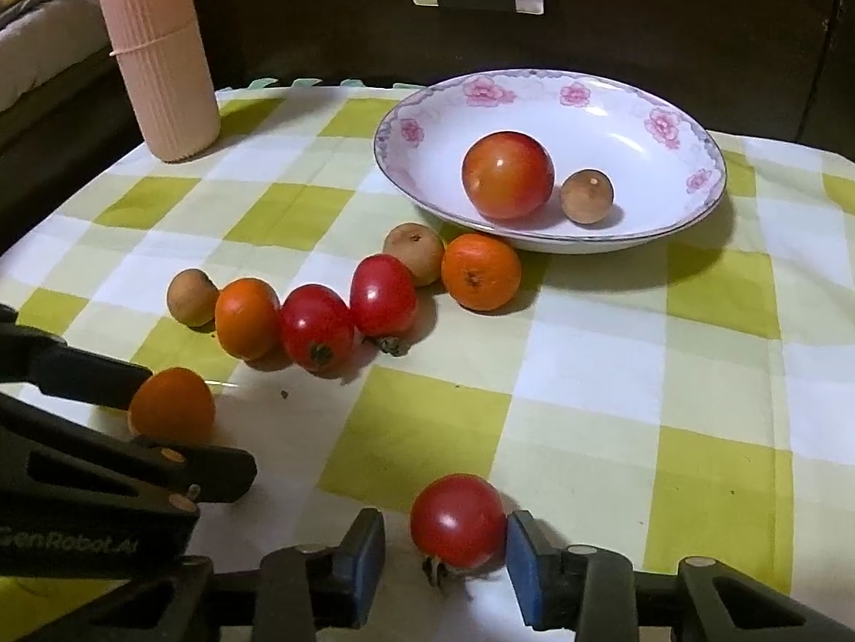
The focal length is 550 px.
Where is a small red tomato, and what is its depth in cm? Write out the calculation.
Position in the image: (458, 523)
Edges: (412, 541), (506, 510)
Span in pixels = sqrt((506 - 412)^2 + (541 - 510)^2) = 99 px
True span: about 2.7 cm
Depth = focal length * true span / span in pixels = 550 * 2.7 / 99 = 15.0 cm
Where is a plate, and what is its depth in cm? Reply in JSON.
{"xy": [696, 130], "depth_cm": 26.1}
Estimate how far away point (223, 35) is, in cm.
37.9
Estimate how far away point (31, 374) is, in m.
0.146
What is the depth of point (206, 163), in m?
0.324
